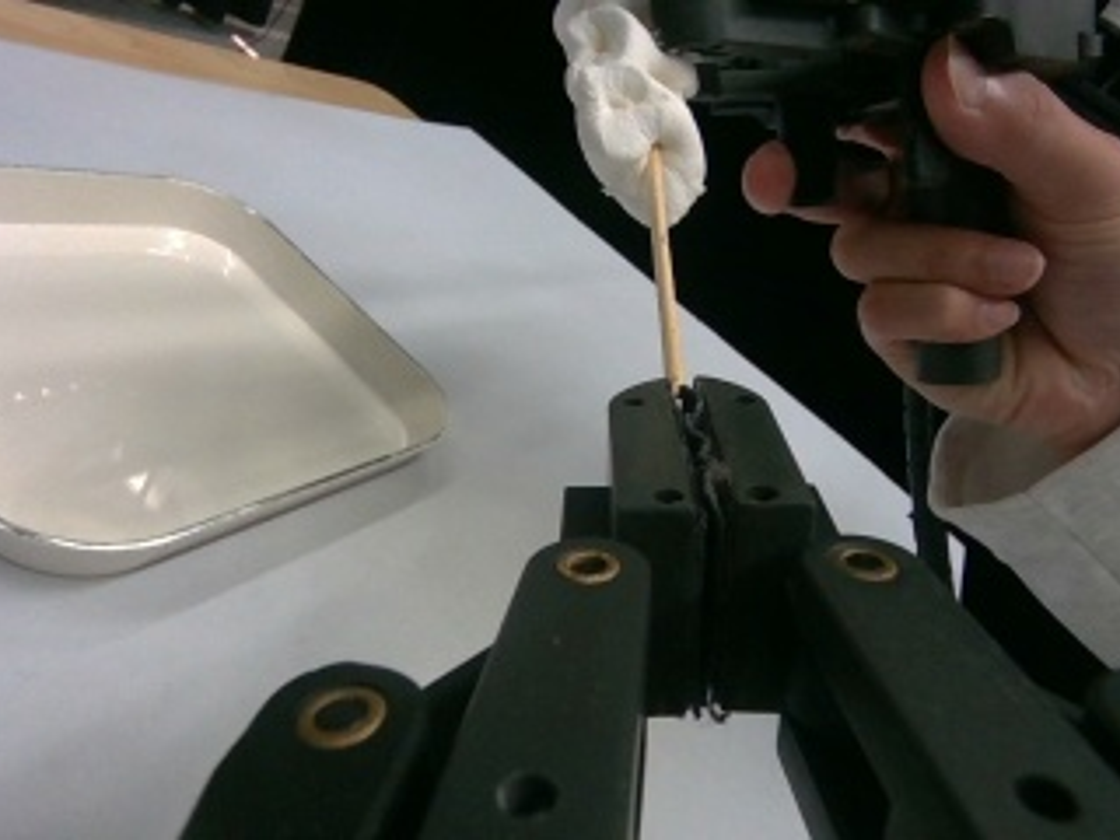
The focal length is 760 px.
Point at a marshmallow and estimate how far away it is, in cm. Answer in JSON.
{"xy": [631, 82], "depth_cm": 14.7}
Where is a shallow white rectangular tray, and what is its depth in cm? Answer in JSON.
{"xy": [138, 383], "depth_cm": 22.7}
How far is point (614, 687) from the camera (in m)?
0.058
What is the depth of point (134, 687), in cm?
16.4
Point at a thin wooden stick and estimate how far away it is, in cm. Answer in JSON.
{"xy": [656, 166], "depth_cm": 14.1}
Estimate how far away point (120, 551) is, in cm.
16.8
